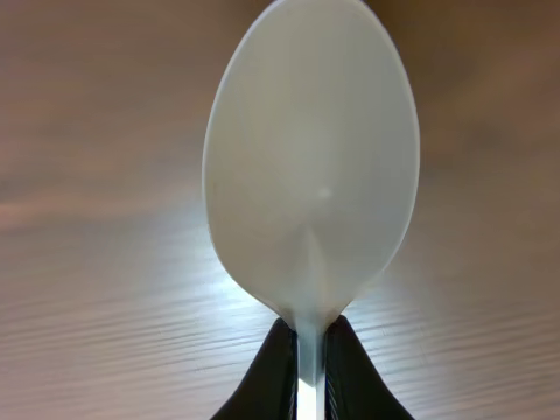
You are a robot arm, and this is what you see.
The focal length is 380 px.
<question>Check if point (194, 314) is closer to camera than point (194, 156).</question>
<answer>Nope.</answer>
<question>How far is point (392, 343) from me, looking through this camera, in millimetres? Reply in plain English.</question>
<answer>161 mm or so.</answer>
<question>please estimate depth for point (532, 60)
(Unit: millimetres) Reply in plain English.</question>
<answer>It's 115 mm away.</answer>
